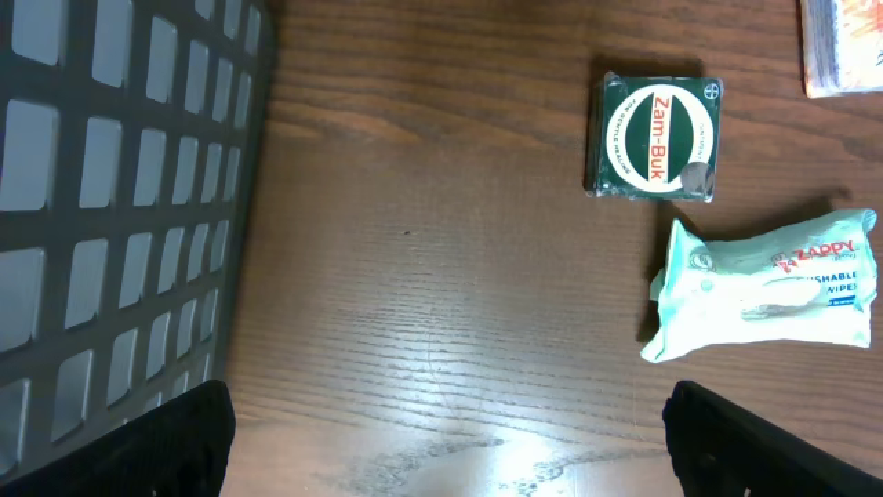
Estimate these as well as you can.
For the tool to point directly at the green Zam-Buk tin at x=654, y=123, does it move up or down in the camera picture? Reply in plain English.
=> Shift up.
Relative to my fingertips, how far to the side is the green Zam-Buk tin at x=654, y=123 (centimeters)? Reply in plain English.
=> About 11.0 centimetres right.
What lateral correction lines the TCP up with the wipes pack at x=780, y=285 (centimeters)? Reply in plain English.
=> Close to 17.1 centimetres right.
The green Zam-Buk tin at x=654, y=123: still ahead of the fingertips after they advance 8 centimetres in the direction they face?
=> Yes.
